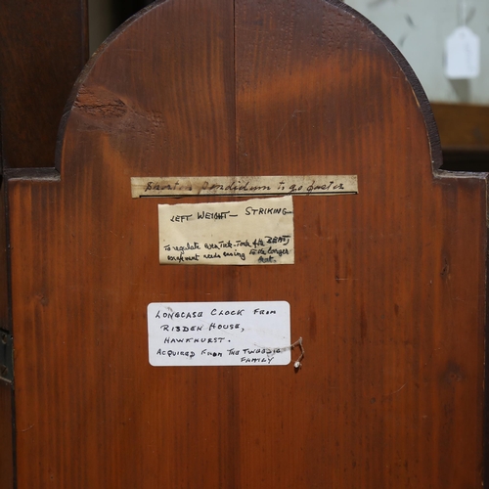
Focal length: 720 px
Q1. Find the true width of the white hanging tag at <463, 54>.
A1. Approximately 2.9 cm

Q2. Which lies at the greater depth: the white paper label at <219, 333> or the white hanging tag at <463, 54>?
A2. The white hanging tag

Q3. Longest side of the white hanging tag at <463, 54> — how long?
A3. Approximately 4.5 cm

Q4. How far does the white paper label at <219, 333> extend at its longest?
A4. Approximately 8.7 cm

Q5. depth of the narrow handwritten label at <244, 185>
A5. Approximately 43.5 cm

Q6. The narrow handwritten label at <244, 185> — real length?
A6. Approximately 13.5 cm

